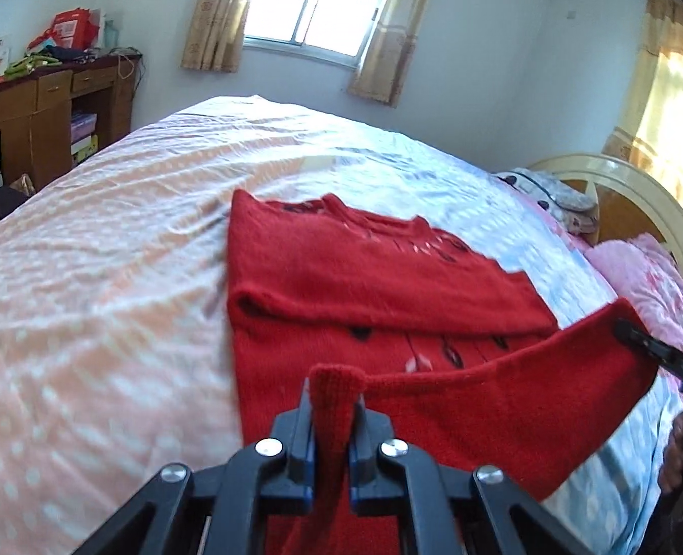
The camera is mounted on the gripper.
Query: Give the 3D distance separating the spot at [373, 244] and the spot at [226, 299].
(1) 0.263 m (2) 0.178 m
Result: 2
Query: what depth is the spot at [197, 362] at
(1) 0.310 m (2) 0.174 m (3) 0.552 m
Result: 2
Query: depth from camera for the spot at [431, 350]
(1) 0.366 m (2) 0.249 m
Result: 2
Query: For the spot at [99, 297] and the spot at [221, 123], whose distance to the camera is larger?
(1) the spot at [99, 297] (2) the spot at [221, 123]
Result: 2
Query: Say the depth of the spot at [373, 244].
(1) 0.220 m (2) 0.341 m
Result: 2
